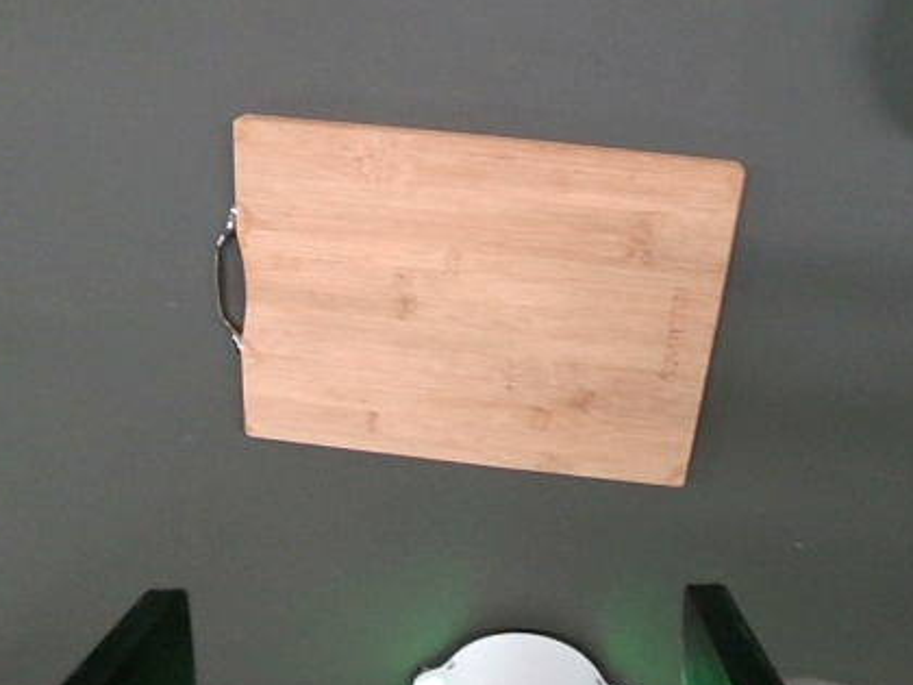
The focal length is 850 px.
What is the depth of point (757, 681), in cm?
11.6
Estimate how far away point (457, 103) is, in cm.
54.4
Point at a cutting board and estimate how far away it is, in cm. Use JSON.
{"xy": [483, 301], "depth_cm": 57.7}
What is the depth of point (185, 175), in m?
0.58
